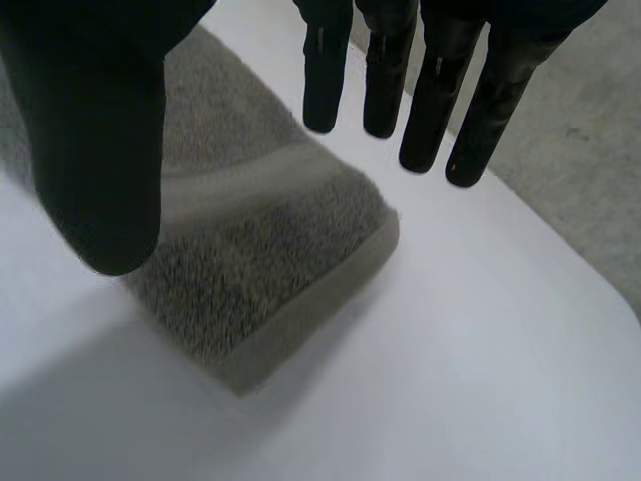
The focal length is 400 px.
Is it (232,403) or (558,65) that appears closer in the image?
(232,403)

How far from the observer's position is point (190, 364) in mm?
159

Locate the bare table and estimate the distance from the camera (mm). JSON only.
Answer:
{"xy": [450, 381], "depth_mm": 235}

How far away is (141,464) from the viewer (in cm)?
12.7

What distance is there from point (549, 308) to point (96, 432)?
1.288 feet

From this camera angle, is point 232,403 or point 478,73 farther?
point 478,73

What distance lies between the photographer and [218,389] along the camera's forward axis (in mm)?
158

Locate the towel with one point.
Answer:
(260, 261)

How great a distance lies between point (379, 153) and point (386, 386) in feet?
0.810

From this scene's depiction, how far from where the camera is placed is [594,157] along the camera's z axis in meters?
0.515

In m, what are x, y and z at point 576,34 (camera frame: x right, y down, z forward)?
(0.319, -0.250, 0.481)

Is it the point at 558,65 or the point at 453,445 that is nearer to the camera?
the point at 453,445

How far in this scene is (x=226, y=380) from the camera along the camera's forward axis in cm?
16.1

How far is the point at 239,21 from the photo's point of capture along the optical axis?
42.7 centimetres

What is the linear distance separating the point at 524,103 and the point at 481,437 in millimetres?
470

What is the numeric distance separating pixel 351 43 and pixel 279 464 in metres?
0.611

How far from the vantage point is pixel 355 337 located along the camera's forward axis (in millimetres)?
215

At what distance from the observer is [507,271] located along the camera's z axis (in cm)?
38.0

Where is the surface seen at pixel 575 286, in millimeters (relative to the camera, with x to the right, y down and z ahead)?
(307, 58, 465)
